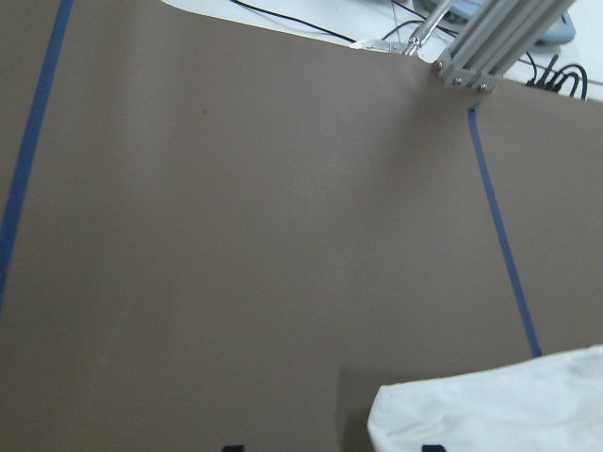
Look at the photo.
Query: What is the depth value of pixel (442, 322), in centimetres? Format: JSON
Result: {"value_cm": 35.0}
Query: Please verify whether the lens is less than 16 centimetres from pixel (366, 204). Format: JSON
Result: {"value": false}
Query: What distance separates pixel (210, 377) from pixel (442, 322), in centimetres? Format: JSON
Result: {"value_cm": 18.5}
